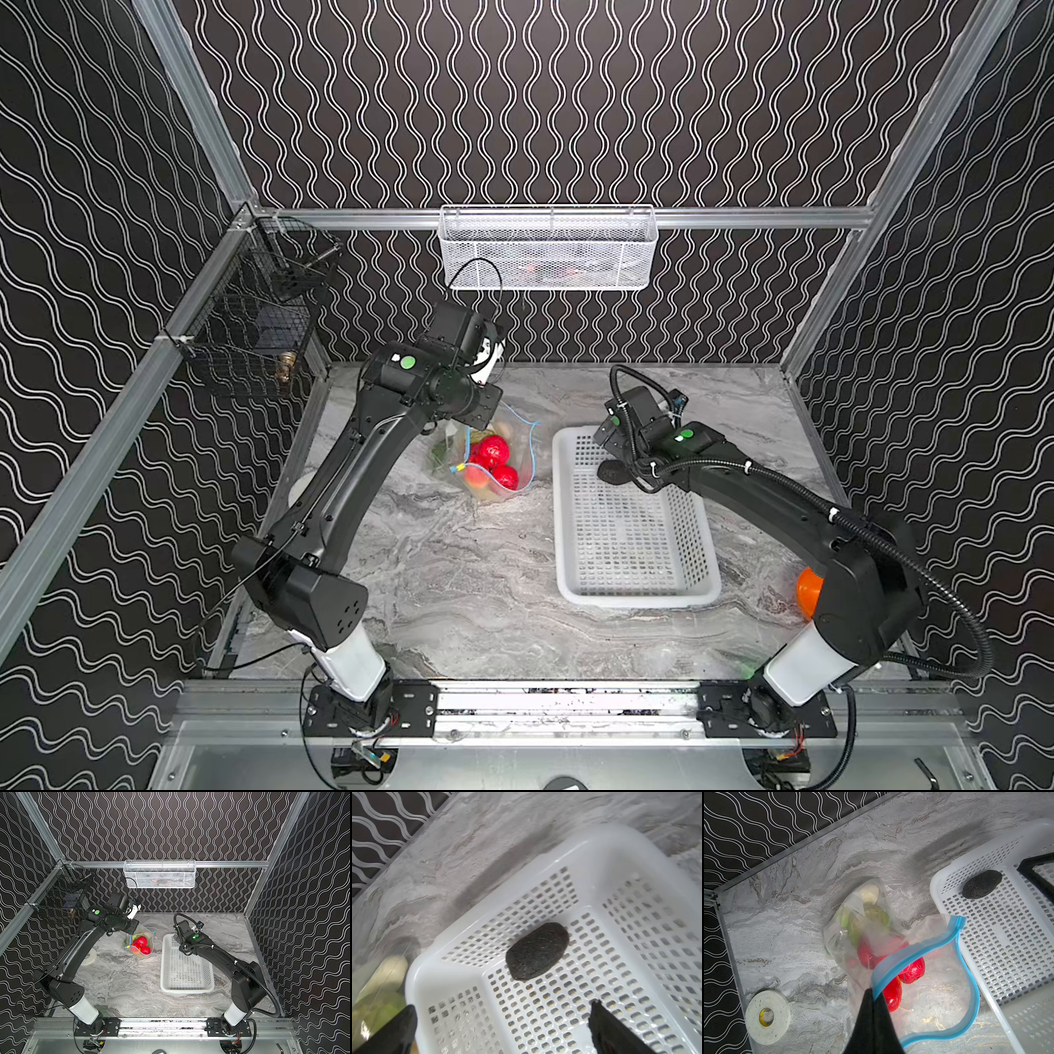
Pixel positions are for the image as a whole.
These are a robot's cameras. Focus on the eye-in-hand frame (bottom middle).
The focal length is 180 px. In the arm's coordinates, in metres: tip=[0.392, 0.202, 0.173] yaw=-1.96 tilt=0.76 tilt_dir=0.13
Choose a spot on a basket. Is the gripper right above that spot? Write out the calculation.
Basket: pixel (614, 844)
Where the gripper would land: (551, 974)
Error right in the image ≈ 0.070 m
Error up in the image ≈ 0.106 m
Image right, in the arm's axes = (cos(yaw), sin(yaw)) = (cos(-1.96), sin(-1.96)) = (-0.379, -0.925)
Image up, in the arm's axes = (-sin(yaw), cos(yaw)) = (0.925, -0.379)
Move = error right * image right + error up * image up = 0.070 * (-0.379, -0.925) + 0.106 * (0.925, -0.379) = (0.072, -0.105) m
New position = tip + move = (0.392, 0.202) + (0.072, -0.105) = (0.464, 0.097) m
Length of the move = sqrt(0.072^2 + (-0.105)^2) = 0.127 m
Lined up (within 0.02 m)? 0.127 >= 0.02, so no
